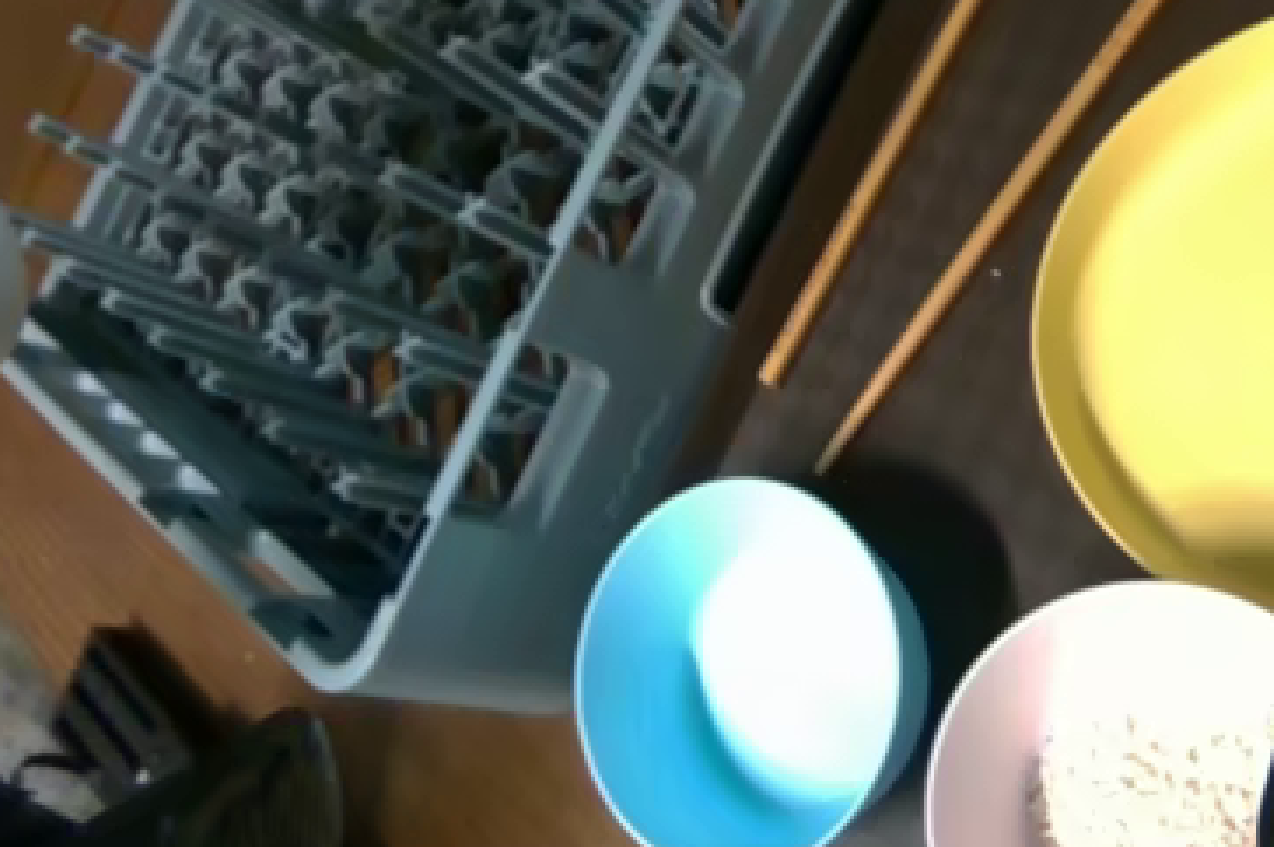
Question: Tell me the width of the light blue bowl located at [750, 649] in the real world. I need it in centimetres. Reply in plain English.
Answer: Somewhere near 11.7cm.

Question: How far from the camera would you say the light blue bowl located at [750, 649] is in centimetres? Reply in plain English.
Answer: Approximately 39.7cm.

